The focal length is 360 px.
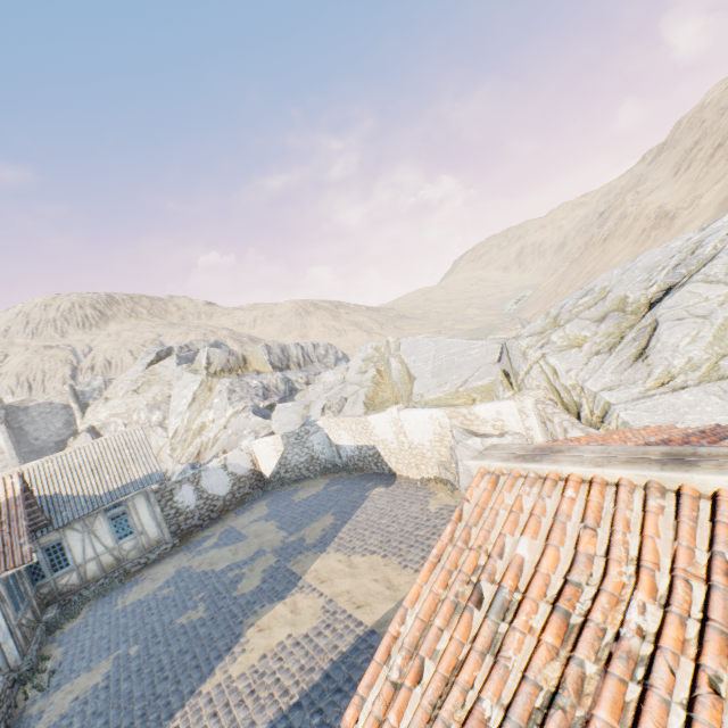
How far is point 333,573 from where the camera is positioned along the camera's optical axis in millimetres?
11086

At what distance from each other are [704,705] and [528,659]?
0.83 metres

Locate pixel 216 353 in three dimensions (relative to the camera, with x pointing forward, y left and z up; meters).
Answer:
(42.75, 17.30, 1.27)

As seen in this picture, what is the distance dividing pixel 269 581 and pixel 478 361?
12.6 m

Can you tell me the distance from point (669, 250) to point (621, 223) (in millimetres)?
69378

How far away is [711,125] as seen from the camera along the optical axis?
6700 centimetres

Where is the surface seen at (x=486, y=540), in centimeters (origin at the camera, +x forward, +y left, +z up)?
(309, -104, -150)

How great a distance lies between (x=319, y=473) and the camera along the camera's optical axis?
21.4 meters

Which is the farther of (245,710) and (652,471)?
(245,710)

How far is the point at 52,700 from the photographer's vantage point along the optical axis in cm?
997

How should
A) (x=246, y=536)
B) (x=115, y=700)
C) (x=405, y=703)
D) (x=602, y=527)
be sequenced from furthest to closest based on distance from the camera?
(x=246, y=536) > (x=115, y=700) > (x=602, y=527) > (x=405, y=703)

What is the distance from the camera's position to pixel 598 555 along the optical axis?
2.47 meters

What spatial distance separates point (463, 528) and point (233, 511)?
20.4 metres

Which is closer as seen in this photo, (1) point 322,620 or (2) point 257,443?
(1) point 322,620

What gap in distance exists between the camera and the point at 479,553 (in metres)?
3.03

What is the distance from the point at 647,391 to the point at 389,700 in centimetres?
873

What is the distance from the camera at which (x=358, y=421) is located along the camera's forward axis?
60.7 feet

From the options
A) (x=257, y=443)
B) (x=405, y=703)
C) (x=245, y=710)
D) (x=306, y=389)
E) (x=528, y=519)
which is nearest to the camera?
(x=405, y=703)

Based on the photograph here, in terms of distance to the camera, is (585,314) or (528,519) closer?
(528,519)

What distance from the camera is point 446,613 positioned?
9.03 feet

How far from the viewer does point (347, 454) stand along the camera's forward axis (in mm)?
20469

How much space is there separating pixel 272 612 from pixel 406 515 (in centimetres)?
518

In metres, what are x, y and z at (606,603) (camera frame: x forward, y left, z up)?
(2.18, -1.46, -1.44)
